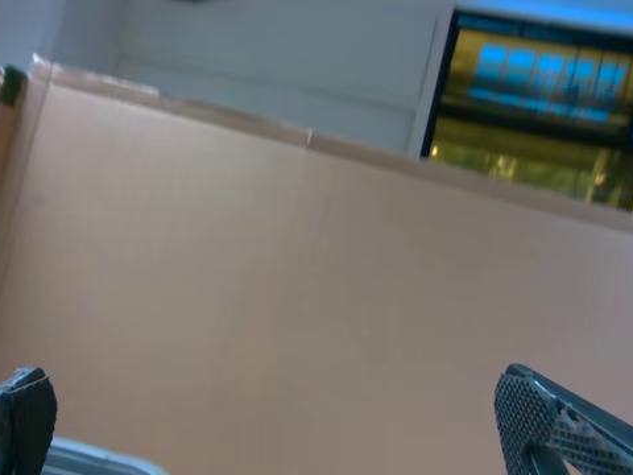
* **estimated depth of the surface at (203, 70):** 248.1 centimeters
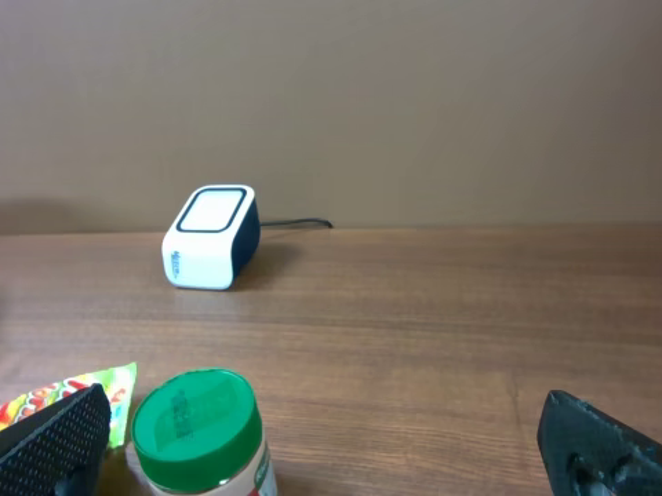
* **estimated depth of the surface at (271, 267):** 56.0 centimeters
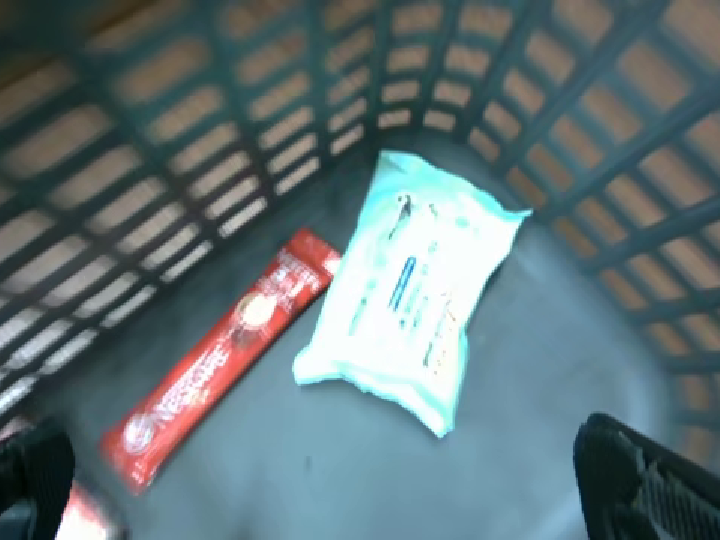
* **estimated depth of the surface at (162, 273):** 24.1 centimeters
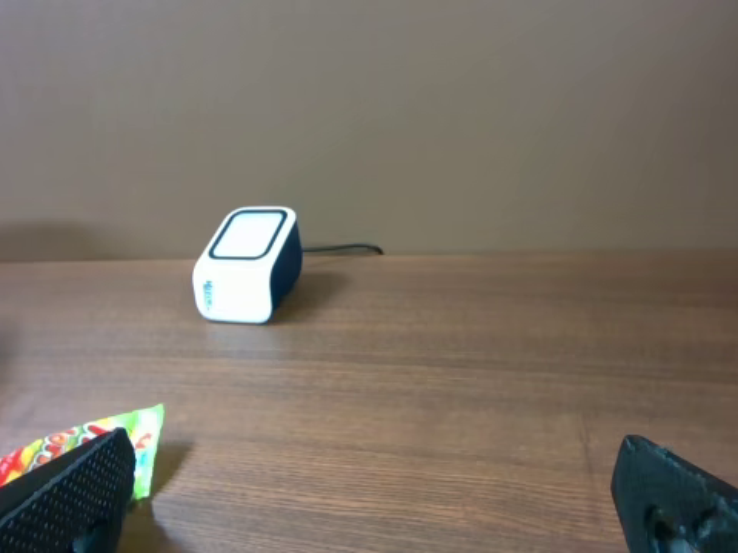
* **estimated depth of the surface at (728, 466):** 30.3 centimeters
